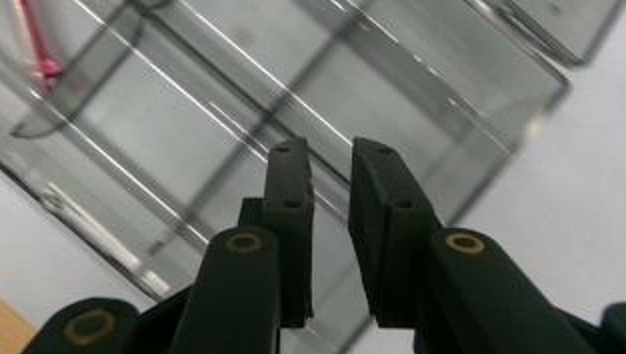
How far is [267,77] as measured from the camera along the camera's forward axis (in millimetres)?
163

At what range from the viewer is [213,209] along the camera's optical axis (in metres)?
0.17

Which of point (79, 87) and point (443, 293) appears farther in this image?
point (79, 87)

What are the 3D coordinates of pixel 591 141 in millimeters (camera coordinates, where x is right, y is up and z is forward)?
(109, 14, 174)

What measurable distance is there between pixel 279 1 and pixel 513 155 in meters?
0.11

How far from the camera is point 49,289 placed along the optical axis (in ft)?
0.53

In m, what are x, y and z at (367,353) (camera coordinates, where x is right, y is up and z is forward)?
(0.021, -0.068, 0.172)

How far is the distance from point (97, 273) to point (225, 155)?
0.07 metres

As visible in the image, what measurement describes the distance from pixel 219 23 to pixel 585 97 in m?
0.14

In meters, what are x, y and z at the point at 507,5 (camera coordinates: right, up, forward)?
(0.075, 0.067, 0.168)

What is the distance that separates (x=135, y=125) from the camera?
0.16 meters

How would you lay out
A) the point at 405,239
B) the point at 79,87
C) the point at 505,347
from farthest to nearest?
the point at 79,87 > the point at 405,239 > the point at 505,347

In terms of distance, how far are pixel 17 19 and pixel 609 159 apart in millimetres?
234

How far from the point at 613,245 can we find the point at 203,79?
172 millimetres

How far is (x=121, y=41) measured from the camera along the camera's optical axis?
0.519 ft

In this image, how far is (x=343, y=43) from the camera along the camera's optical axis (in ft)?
0.54

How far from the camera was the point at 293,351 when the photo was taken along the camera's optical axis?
170 mm

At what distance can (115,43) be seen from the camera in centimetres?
15.8

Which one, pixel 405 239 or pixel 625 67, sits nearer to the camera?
pixel 405 239

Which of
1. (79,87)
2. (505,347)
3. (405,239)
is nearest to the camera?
(505,347)

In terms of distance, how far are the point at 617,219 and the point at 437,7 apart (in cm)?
10.9

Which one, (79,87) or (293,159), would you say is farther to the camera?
(79,87)

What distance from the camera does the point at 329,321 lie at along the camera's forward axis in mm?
171
